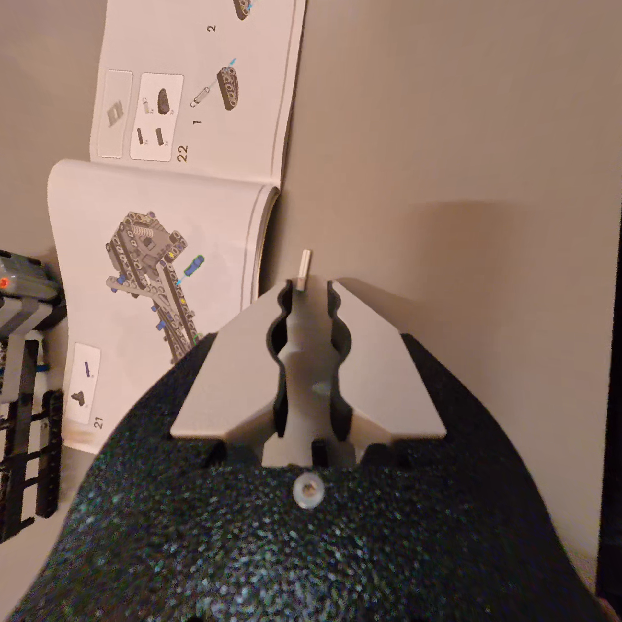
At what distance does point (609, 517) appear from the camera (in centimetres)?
14.0

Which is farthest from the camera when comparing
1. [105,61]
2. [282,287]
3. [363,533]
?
[105,61]

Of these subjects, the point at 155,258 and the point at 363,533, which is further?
the point at 155,258

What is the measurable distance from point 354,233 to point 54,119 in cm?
21.5

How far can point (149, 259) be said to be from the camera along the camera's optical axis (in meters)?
0.149

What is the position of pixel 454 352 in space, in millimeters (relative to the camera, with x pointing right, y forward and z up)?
(80, 145, -23)

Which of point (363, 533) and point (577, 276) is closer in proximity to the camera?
point (363, 533)

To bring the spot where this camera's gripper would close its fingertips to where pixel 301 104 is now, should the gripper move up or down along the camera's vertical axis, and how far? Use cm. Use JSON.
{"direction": "up", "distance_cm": 10.6}

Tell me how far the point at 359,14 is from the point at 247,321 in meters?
0.184

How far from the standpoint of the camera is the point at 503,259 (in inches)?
5.54

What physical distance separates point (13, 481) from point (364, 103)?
30.7cm

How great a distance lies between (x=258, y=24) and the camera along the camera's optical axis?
0.153 meters

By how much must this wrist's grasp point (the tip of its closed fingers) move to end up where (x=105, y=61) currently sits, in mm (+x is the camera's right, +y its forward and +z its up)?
(-131, 14, 145)

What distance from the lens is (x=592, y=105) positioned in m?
0.132

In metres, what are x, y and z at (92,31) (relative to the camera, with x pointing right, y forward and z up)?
(-0.141, 0.168, 0.180)

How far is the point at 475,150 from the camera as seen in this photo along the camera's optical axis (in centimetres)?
14.1

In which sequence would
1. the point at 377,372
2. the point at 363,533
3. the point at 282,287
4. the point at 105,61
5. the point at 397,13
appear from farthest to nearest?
the point at 105,61, the point at 397,13, the point at 282,287, the point at 377,372, the point at 363,533

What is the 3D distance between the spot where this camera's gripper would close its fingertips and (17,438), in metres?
0.204

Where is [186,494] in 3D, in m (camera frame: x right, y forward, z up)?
(-0.023, 0.049, -0.035)

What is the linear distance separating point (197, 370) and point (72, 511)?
3.8 centimetres

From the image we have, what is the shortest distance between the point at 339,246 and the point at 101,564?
0.474ft

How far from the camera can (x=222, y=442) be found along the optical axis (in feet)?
0.205

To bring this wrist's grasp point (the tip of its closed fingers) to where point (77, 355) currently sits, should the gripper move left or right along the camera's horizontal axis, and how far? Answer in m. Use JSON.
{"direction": "left", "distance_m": 0.159}

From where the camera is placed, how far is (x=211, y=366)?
8.2 cm

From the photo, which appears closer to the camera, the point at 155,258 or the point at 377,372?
the point at 377,372

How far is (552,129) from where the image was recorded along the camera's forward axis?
135 millimetres

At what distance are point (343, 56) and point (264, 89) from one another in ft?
0.160
